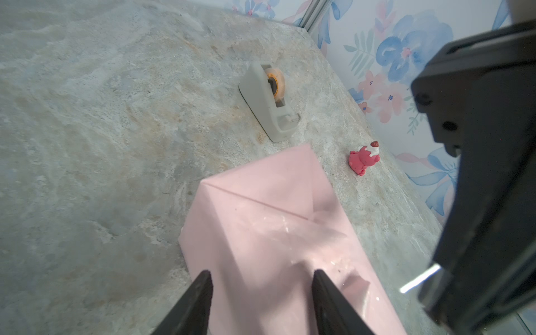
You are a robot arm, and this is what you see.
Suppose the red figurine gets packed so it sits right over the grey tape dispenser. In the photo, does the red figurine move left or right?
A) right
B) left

B) left

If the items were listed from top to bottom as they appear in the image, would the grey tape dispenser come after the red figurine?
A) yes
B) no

B) no

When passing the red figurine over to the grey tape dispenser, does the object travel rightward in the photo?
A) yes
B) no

B) no

